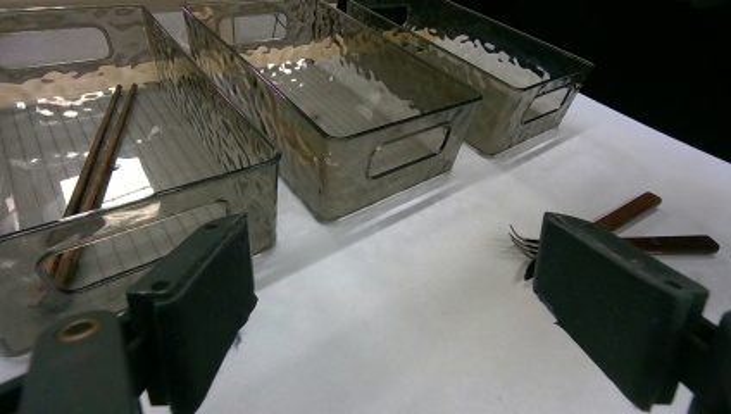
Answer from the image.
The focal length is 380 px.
closer to camera: the point at (695, 156) or the knife at pixel (631, 211)? -> the knife at pixel (631, 211)
The knife at pixel (631, 211) and the point at (695, 156): distance, in m? -> roughly 0.22 meters
How far is the point at (273, 199) from the point at (290, 278), in m? -> roughly 0.05 meters
